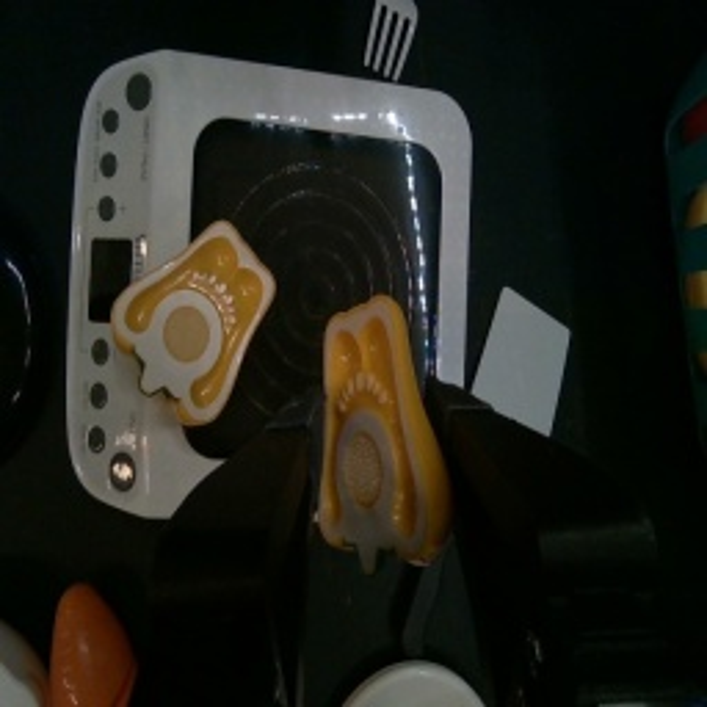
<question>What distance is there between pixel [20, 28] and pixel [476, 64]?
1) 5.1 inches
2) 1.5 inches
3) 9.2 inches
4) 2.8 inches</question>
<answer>3</answer>
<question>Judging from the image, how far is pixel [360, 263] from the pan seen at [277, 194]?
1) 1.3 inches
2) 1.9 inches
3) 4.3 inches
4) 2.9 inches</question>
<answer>2</answer>
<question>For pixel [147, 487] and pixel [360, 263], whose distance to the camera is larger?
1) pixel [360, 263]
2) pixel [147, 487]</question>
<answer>1</answer>
